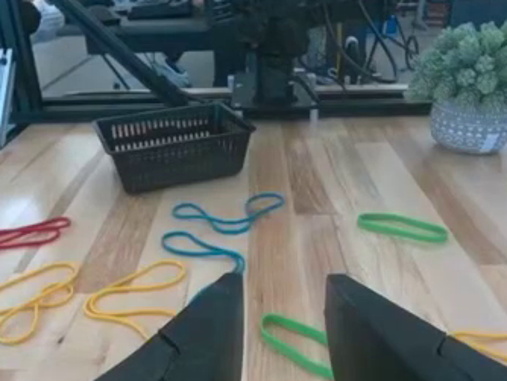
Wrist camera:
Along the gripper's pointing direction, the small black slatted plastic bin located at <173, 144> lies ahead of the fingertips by 385 mm.
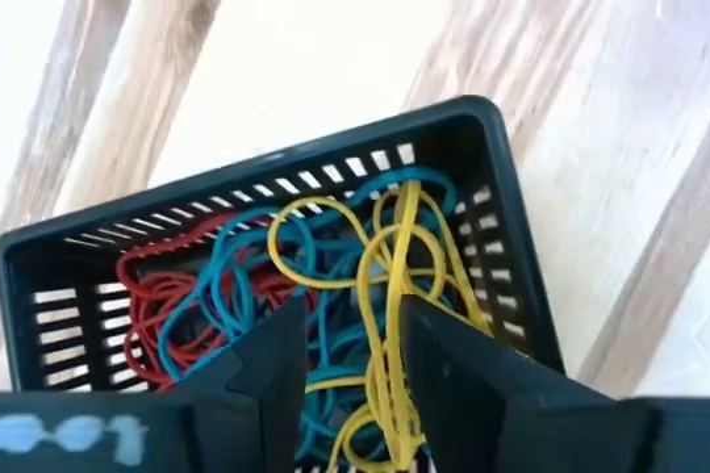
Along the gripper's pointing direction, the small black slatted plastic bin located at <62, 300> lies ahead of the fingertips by 35 mm.
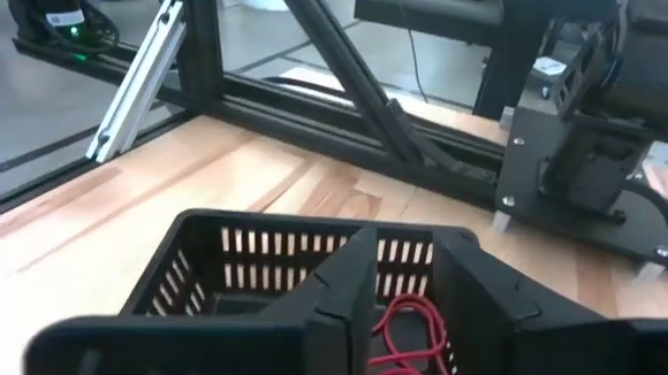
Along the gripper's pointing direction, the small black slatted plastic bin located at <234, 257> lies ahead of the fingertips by 76 mm.
